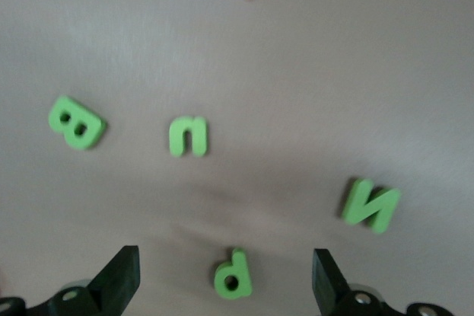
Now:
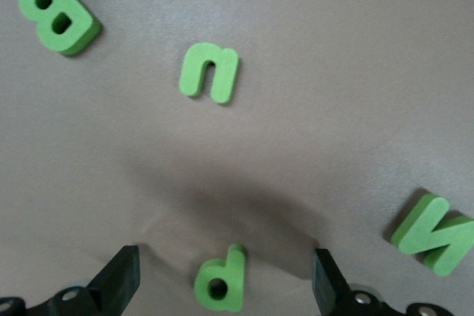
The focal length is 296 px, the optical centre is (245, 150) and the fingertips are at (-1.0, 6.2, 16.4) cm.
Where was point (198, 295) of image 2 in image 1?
[218, 291]
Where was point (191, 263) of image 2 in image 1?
[208, 269]
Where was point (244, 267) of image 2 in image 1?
[246, 262]
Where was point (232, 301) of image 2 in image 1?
[244, 289]
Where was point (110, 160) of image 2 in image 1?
[134, 211]
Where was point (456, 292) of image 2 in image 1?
[396, 241]
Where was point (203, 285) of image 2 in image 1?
[220, 283]
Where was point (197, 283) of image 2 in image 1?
[216, 283]
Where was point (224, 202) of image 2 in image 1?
[221, 220]
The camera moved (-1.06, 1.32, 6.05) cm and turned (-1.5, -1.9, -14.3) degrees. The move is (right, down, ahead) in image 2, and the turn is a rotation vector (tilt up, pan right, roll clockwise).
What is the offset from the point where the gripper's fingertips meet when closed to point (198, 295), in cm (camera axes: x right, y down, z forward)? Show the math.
Same point in image 1: (218, 291)
Lens distortion: small
Corrected for the turn = (218, 291) rotated by (1.5, 1.9, 14.3) degrees = (196, 271)
Disparity in y = 271 - 295 = -24 px
Pixels from centre = 271 - 150 = 121 px
Depth = (focal length · move down - pixels from centre · move ahead) / disparity = (296 · 1.32 - 121 · 6.05) / (-24) = (390.72 - 732.05) / (-24) = -341.33 / (-24) = 14.2 cm
Right of the camera = (x - centre x) · depth / focal length = (198 - 245) · 14.2 / 296 = -2.3 cm
Down from the camera = (y - centre y) · depth / focal length = (295 - 150) · 14.2 / 296 = 7.0 cm
From the fingertips = (right, down, depth) - fingertips = (-2.3, 7.0, 14.2) - (-1.0, 6.2, 16.4) = (-1.3, 0.8, -2.2) cm
Between the fingers? yes
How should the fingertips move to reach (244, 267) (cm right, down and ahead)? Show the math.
Same point in image 1: (246, 262)
Lens distortion: small
Corrected for the turn = (246, 262) rotated by (1.5, 1.9, 14.3) degrees = (229, 251)
Disparity in y = 251 - 267 = -16 px
Pixels from centre = 251 - 150 = 101 px
Depth = (focal length · move down - pixels from centre · move ahead) / disparity = (296 · 1.32 - 101 · 6.05) / (-16) = (390.72 - 611.05) / (-16) = -220.33 / (-16) = 13.8 cm
Right of the camera = (x - centre x) · depth / focal length = (244 - 245) · 13.8 / 296 = 0.0 cm
Down from the camera = (y - centre y) · depth / focal length = (267 - 150) · 13.8 / 296 = 5.5 cm
From the fingertips = (right, down, depth) - fingertips = (0.0, 5.5, 13.8) - (-1.0, 6.2, 16.4) = (1.0, -0.7, -2.6) cm
Between the fingers? maybe
